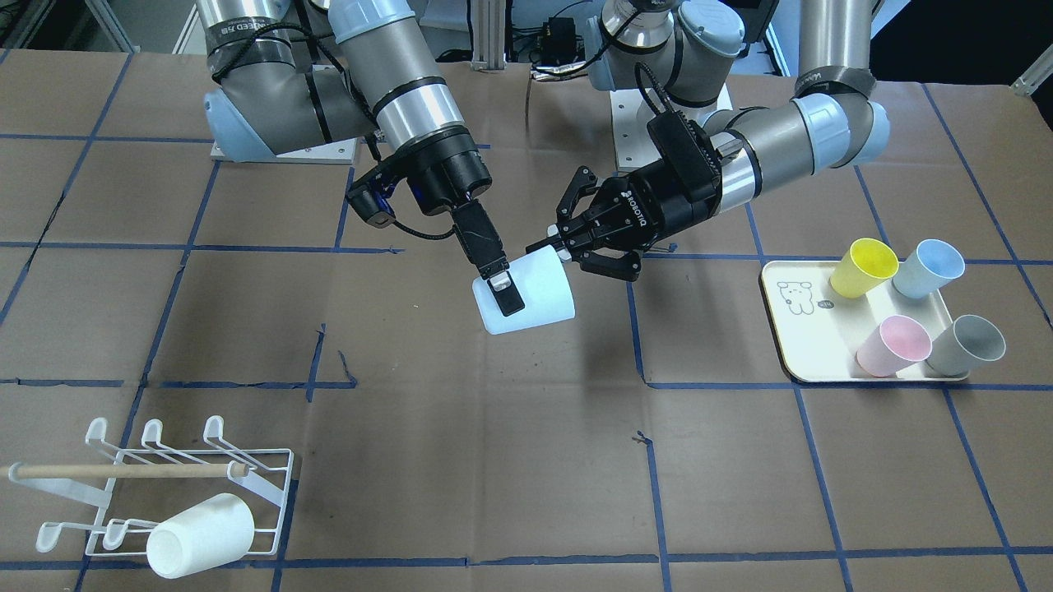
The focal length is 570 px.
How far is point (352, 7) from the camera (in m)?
0.51
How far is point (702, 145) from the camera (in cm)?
49.2
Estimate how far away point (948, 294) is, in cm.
97.2
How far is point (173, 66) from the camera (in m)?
1.16
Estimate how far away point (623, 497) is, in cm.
78.1
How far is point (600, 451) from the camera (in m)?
0.81
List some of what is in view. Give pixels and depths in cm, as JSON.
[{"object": "aluminium frame post", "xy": [488, 16], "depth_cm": 108.5}, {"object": "grey ikea cup", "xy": [963, 347], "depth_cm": 85.5}, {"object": "pink ikea cup", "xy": [898, 343], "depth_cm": 88.0}]
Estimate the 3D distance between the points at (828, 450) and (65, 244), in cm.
123.8
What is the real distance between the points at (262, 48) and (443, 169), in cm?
24.2
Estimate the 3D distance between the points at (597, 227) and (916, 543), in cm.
64.2
